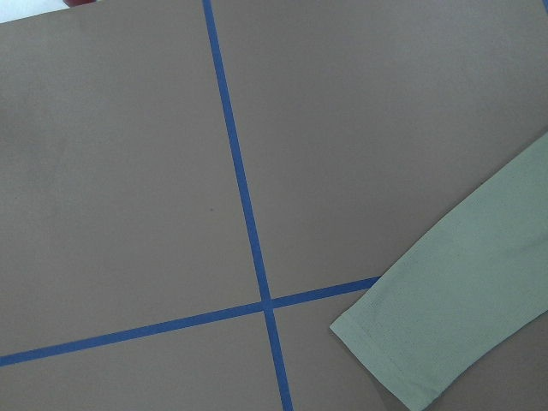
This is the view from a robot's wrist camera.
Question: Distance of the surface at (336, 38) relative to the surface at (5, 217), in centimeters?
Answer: Roughly 43.3 centimeters.

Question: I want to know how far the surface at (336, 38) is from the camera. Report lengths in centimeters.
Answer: Looks like 47.3 centimeters.

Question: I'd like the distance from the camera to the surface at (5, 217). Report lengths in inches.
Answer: Its depth is about 17.6 inches.

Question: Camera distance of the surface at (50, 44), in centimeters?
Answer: Depth: 48.4 centimeters.

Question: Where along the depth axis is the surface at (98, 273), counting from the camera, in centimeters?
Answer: I'd estimate 43.3 centimeters.

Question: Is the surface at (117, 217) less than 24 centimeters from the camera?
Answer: No.

